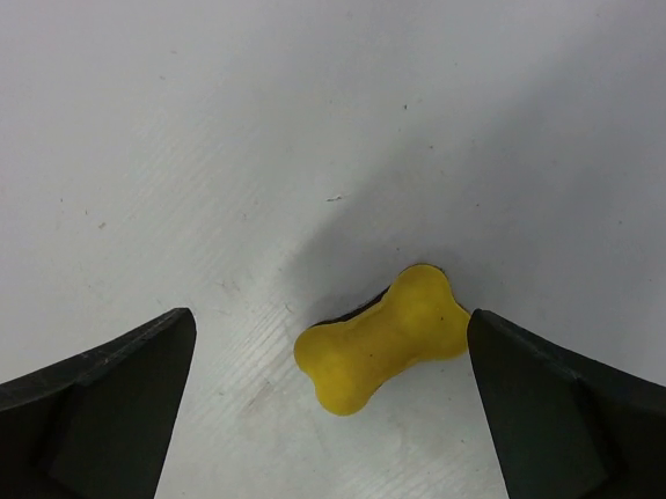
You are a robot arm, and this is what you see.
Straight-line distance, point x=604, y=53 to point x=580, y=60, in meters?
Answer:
0.009 meters.
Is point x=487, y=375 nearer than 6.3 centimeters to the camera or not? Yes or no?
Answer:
No.
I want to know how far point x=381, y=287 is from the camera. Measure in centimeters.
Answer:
19.9 centimeters.
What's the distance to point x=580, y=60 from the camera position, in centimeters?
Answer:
17.9 centimeters.
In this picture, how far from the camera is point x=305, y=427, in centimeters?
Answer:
20.9 centimeters.
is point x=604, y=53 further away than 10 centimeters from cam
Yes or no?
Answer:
Yes.
